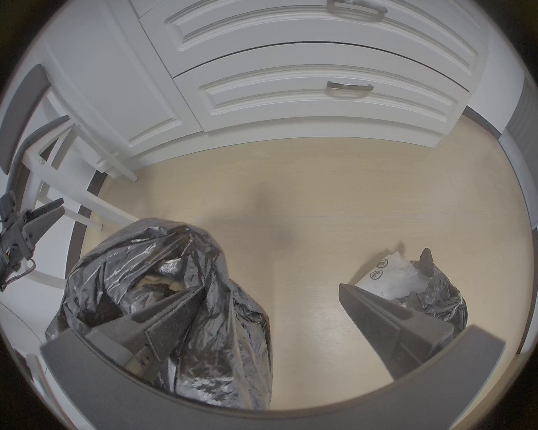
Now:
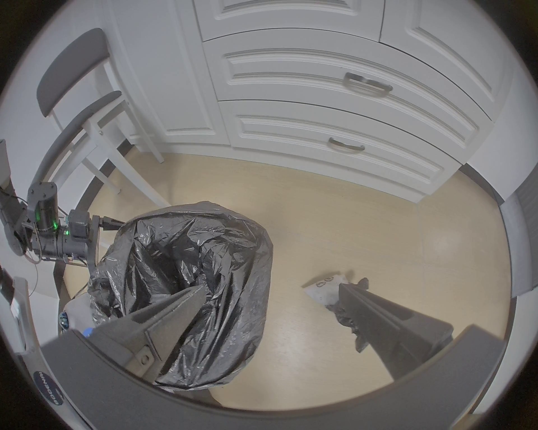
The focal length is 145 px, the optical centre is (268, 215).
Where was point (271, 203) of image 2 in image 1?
[275, 186]
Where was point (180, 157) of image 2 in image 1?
[152, 168]
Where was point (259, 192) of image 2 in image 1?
[254, 176]
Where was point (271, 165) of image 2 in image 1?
[260, 141]
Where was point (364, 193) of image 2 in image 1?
[380, 147]
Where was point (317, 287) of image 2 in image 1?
[372, 280]
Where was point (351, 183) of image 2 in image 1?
[361, 138]
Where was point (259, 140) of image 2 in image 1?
[237, 111]
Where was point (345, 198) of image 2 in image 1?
[363, 157]
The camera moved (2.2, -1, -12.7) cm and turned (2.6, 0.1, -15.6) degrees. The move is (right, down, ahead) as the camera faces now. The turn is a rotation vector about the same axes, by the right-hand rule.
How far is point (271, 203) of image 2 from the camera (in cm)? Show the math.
In image 1: (275, 186)
Lens distortion: small
With the camera's turn undone = (275, 186) rotated by (-2.6, -0.1, 15.6) degrees = (281, 196)
Shift in x = 281 - 271 = 10 px
Pixels from centre = 281 - 268 = 13 px
Depth = (focal length * move right - pixels from centre * move ahead) / shift = (145 * 2.2 - 13 * (-12.7)) / 10 = (319 - (-165.1)) / 10 = 484.1 / 10 = 48.4 cm
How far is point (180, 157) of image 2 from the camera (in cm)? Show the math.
In image 1: (152, 168)
Lens distortion: too large to triangulate
Depth by eye ~ 65.5 cm
